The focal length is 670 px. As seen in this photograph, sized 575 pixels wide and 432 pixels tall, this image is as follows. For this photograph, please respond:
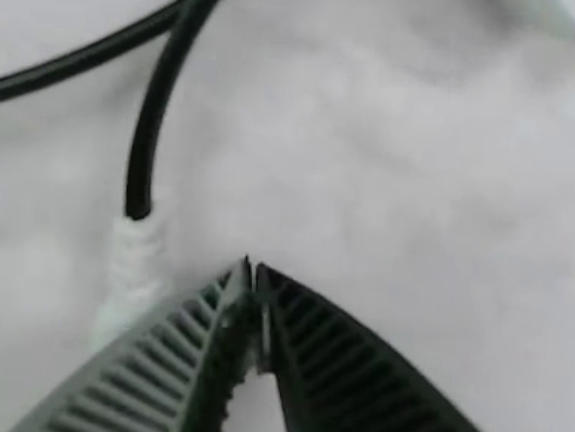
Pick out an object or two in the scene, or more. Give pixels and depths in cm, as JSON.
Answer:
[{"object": "worktop", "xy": [459, 148], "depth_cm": 12.0}]

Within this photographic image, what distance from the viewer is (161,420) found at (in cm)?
9.3

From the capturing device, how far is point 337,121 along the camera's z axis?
115 millimetres

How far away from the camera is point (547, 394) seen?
14.9 centimetres

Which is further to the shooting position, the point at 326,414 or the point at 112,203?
the point at 112,203

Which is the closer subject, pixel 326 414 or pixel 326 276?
pixel 326 414

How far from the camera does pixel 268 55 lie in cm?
10.9

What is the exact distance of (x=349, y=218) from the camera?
12.4 cm

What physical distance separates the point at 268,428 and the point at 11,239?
6.6 cm

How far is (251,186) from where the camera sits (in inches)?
4.72

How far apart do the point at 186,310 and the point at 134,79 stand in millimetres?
39

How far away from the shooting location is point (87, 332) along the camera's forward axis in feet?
0.430

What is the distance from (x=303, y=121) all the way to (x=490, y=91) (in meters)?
0.033

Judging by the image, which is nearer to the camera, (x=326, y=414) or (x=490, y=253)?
(x=326, y=414)

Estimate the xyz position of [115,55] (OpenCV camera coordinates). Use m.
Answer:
(-0.027, -0.025, 0.103)

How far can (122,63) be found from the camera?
10.8 cm

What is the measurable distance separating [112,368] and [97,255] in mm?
29

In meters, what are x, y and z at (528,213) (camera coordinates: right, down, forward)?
(0.046, 0.000, 0.127)
